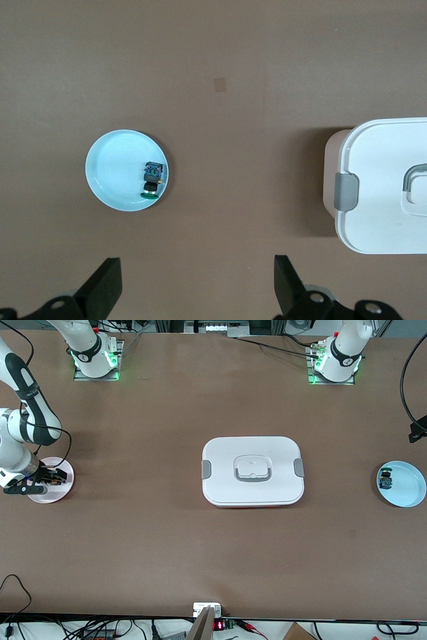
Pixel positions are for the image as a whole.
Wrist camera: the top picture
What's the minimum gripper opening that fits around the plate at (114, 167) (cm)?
approx. 18.4 cm
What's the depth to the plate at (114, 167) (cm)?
approx. 58.1 cm
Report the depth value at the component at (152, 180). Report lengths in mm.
approx. 555 mm
